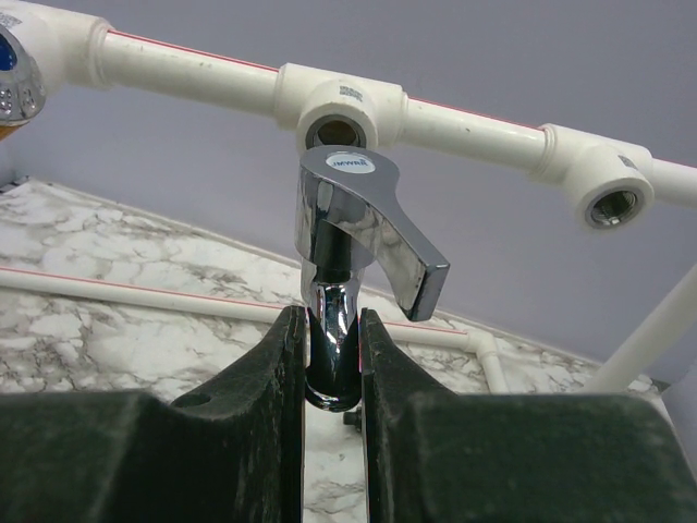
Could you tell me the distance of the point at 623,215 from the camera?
22.5cm

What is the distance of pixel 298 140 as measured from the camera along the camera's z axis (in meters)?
0.196

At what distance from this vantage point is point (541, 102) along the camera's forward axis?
0.494m

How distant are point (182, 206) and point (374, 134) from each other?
605 millimetres

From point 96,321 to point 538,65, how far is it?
61.2 centimetres

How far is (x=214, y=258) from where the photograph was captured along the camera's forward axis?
0.678 m

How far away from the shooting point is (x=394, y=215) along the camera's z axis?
0.100m

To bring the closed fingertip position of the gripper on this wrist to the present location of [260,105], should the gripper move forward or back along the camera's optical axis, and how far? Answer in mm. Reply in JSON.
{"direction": "forward", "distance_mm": 65}

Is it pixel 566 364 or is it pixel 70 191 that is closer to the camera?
pixel 566 364

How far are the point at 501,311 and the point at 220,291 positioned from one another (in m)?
0.438

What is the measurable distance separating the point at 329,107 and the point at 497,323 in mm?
594

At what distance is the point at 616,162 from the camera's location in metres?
0.217

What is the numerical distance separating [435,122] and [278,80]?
82mm

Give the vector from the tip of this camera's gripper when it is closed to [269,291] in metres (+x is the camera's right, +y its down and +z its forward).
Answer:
(-0.120, 0.021, 0.502)

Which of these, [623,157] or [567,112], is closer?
[623,157]

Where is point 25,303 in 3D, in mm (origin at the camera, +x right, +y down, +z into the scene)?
(-414, 49, 534)

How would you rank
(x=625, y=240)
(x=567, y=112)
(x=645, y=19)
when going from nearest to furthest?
(x=645, y=19) → (x=567, y=112) → (x=625, y=240)

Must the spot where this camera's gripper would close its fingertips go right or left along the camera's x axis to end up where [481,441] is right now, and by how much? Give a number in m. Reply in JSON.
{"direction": "right", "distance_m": 0.018}

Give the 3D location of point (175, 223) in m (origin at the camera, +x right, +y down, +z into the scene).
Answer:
(-0.301, -0.070, 0.727)

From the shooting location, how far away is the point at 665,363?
681mm

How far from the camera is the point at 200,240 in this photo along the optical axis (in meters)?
0.708

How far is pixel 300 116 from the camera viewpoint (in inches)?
8.34

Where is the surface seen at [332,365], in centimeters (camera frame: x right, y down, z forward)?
(-0.6, 2.9, 12.3)

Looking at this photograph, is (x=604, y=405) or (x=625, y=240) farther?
(x=625, y=240)

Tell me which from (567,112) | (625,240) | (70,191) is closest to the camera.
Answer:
(567,112)

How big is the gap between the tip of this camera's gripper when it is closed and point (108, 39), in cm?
17.2

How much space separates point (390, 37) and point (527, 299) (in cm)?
42.5
